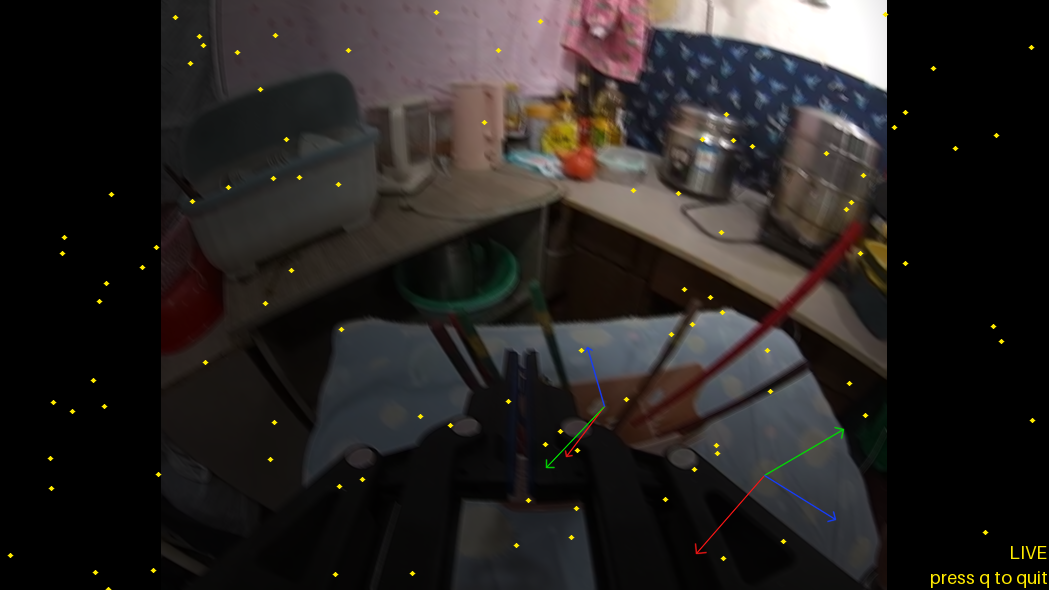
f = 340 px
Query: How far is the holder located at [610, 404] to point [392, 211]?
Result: I get 600 millimeters.
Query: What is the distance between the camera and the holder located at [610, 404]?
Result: Approximately 292 millimeters.
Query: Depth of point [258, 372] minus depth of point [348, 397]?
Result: Close to 123 millimeters.
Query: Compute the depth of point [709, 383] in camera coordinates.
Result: Around 412 millimeters.
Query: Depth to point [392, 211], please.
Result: About 681 millimeters from the camera.
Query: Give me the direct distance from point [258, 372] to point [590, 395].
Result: The distance is about 620 millimeters.
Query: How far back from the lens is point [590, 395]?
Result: The camera is 280 millimeters from point [590, 395].
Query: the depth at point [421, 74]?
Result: Roughly 754 millimeters from the viewpoint.
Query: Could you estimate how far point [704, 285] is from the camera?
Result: 720 millimeters, roughly.
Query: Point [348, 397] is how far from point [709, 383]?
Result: My estimate is 480 millimeters.
